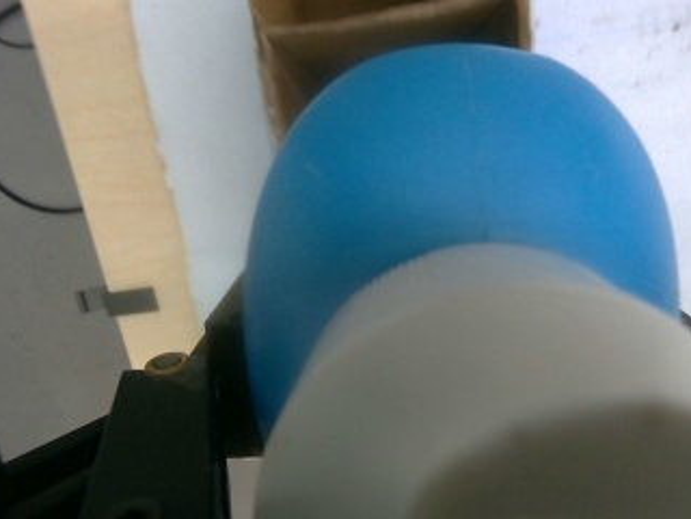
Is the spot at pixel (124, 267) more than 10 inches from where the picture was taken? Yes.
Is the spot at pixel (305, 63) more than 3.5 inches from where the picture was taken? Yes.
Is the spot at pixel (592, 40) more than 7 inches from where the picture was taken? Yes.
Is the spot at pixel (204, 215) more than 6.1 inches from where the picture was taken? Yes.
